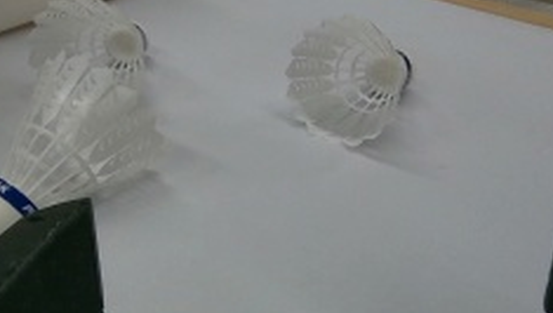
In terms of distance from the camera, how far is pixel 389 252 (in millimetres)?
201

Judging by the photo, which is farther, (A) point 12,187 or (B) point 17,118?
(B) point 17,118

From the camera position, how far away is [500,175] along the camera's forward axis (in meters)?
0.24

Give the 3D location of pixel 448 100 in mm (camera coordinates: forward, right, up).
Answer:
(302, 101, 33)

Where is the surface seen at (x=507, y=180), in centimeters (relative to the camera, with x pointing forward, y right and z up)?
(24.1, 10.9, -1.1)

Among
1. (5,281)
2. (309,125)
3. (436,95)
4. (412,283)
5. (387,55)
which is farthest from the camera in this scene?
(436,95)

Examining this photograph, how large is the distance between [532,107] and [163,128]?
21.1cm

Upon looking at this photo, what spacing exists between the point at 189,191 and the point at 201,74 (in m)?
0.12

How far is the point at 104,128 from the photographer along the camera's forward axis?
8.06 inches

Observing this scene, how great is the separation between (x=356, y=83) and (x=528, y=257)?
0.375ft

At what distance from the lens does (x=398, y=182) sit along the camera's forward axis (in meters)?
0.24

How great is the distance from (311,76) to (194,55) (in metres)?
0.11

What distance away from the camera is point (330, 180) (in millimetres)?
239

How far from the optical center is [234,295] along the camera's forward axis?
0.598ft

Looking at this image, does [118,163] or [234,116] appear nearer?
[118,163]

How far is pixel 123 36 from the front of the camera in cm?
30.3

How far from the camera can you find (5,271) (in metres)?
0.07

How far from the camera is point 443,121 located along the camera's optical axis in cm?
28.4

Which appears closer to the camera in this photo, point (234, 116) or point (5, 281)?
point (5, 281)

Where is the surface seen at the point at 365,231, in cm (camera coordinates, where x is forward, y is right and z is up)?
(21.1, 3.7, -3.1)

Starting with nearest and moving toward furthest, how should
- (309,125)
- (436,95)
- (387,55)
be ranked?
(387,55) < (309,125) < (436,95)

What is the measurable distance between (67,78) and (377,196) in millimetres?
140

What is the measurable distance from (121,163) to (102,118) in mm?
21
